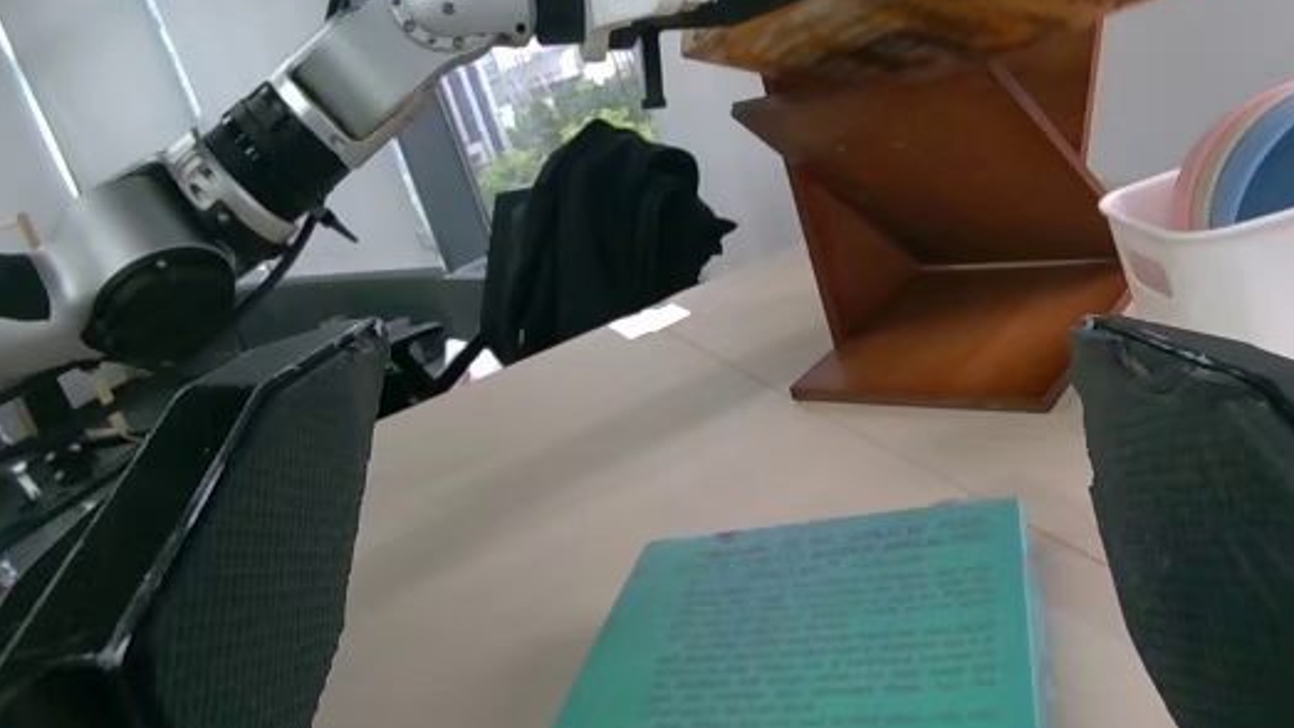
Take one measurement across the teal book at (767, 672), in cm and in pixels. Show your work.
True span: about 15.1 cm
Opposite edges: (582, 672), (1040, 672)
Apparent span = 1040 - 582 = 458 px
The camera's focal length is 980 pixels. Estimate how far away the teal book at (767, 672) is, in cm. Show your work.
Depth = focal length * true span / apparent span = 980 * 15.1 / 458 = 32.3 cm
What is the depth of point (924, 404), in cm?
49.4
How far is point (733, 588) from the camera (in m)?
0.360
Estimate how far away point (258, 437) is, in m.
0.073
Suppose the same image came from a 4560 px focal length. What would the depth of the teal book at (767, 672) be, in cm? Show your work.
Depth = focal length * true span / apparent span = 4560 * 15.1 / 458 = 150.3 cm
